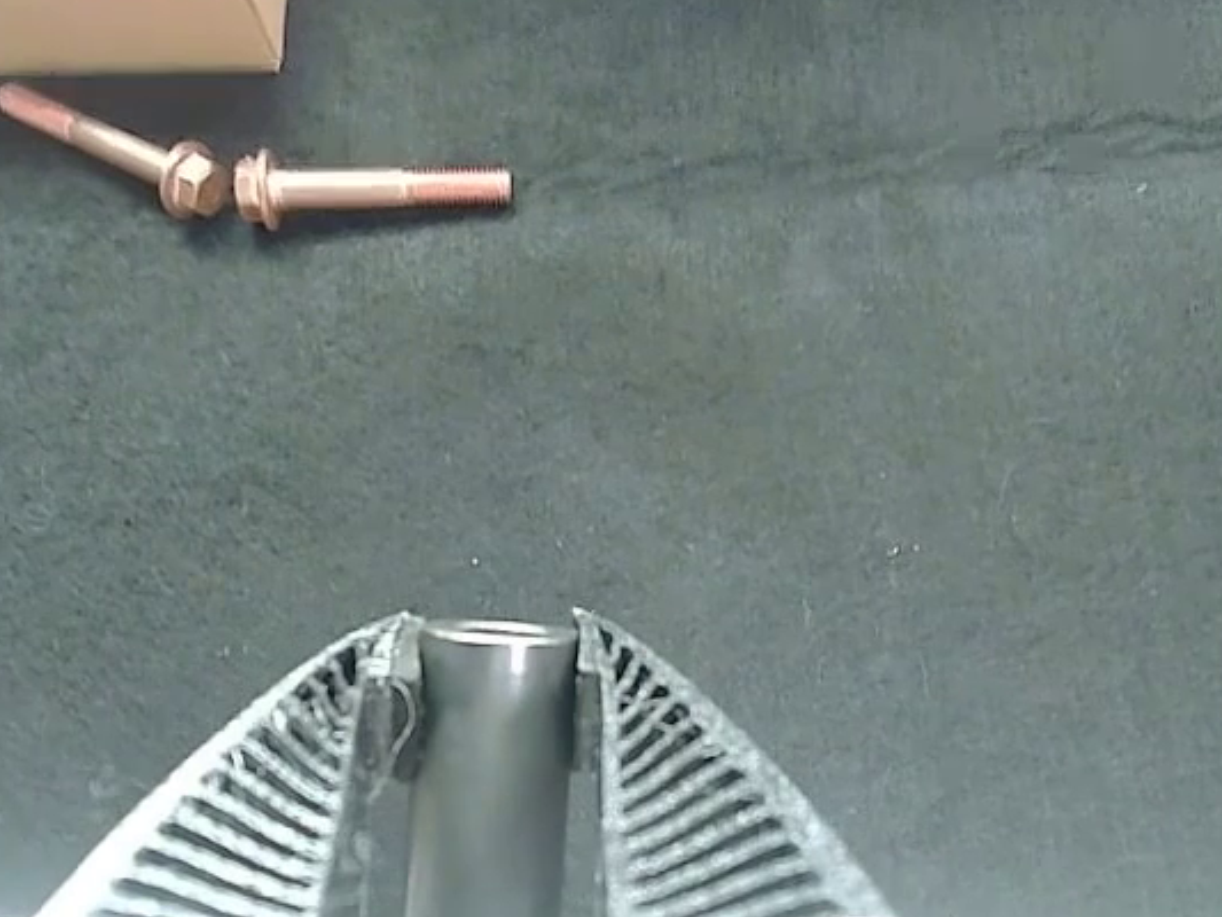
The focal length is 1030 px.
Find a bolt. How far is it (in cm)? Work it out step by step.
Position in the image: (271, 191)
Opposite edges: (235, 189), (510, 189)
Size in pixels = 510 − 235 = 275 px
True size ≈ 7.7 cm
Depth = focal length × true size ÷ size in pixels = 1030 × 7.7 ÷ 275 = 28.8 cm
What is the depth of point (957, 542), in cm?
26.7
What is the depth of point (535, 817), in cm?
12.0
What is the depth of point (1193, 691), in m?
0.255
